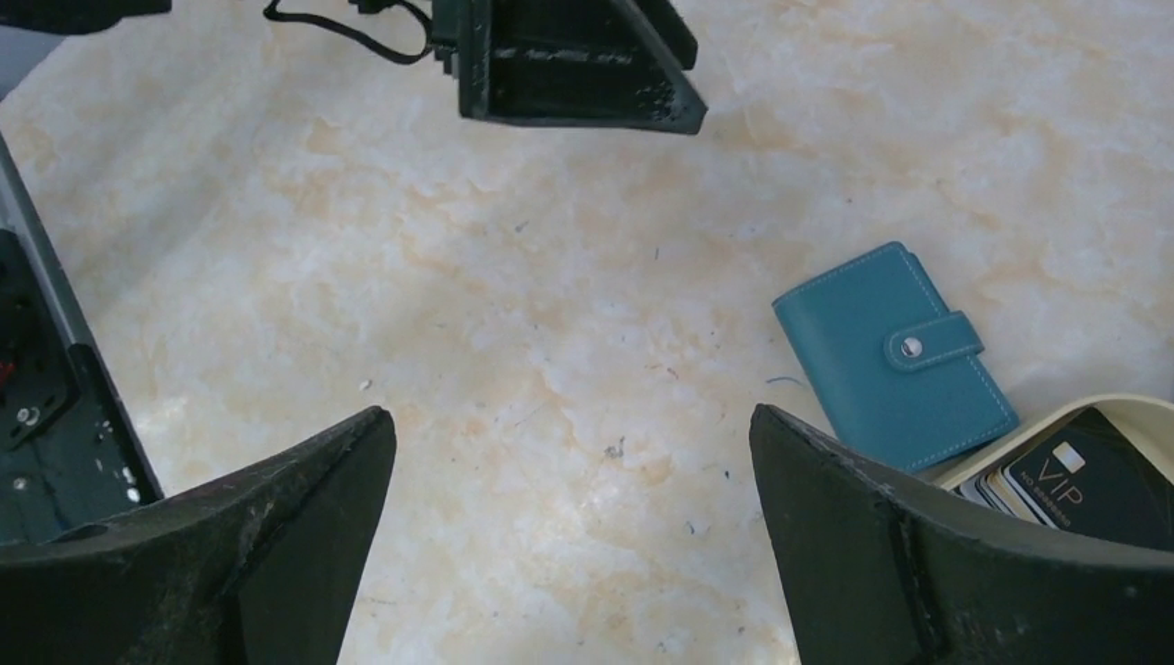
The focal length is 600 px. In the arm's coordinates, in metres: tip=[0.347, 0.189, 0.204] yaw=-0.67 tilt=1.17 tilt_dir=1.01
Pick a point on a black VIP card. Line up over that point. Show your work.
Black VIP card: at (1090, 484)
Going straight down, the gripper lands at: (663, 470)
Offset right in the image ≈ 0.182 m
Offset up in the image ≈ -0.011 m
Image right, in the arm's axes = (cos(yaw), sin(yaw)) = (cos(-0.67), sin(-0.67)) = (0.784, -0.621)
Image up, in the arm's axes = (-sin(yaw), cos(yaw)) = (0.621, 0.784)
Move = offset right * image right + offset up * image up = 0.182 * (0.784, -0.621) + (-0.011) * (0.621, 0.784) = (0.136, -0.122) m
New position = tip + move = (0.347, 0.189) + (0.136, -0.122) = (0.483, 0.067) m
Distance to move = sqrt(0.136^2 + (-0.122)^2) = 0.183 m
Lined up before moving (within 0.02 m)? 0.183 >= 0.02, so no
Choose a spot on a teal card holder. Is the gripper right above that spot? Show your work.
Teal card holder: at (915, 405)
Going straight down, the gripper lands at: (663, 470)
Offset right in the image ≈ 0.123 m
Offset up in the image ≈ 0.026 m
Image right, in the arm's axes = (cos(yaw), sin(yaw)) = (cos(-0.67), sin(-0.67)) = (0.784, -0.621)
Image up, in the arm's axes = (-sin(yaw), cos(yaw)) = (0.621, 0.784)
Move = offset right * image right + offset up * image up = 0.123 * (0.784, -0.621) + 0.026 * (0.621, 0.784) = (0.113, -0.056) m
New position = tip + move = (0.347, 0.189) + (0.113, -0.056) = (0.460, 0.133) m
Distance to move = sqrt(0.113^2 + (-0.056)^2) = 0.126 m
Lined up (within 0.02 m)? 0.126 >= 0.02, so no
